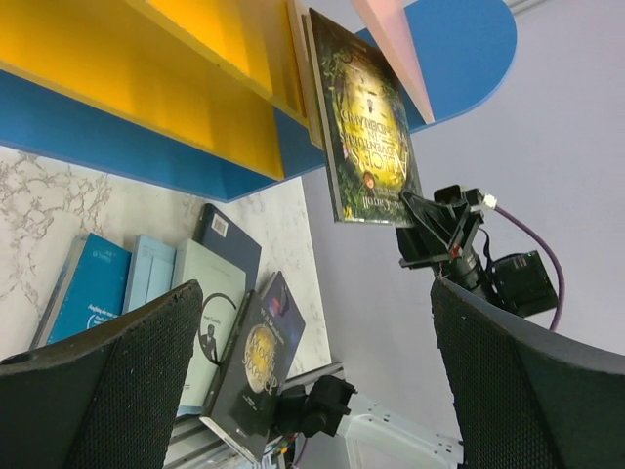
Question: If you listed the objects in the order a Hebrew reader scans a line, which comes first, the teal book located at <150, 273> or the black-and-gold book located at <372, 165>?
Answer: The black-and-gold book

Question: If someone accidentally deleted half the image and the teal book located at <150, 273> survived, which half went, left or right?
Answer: Right

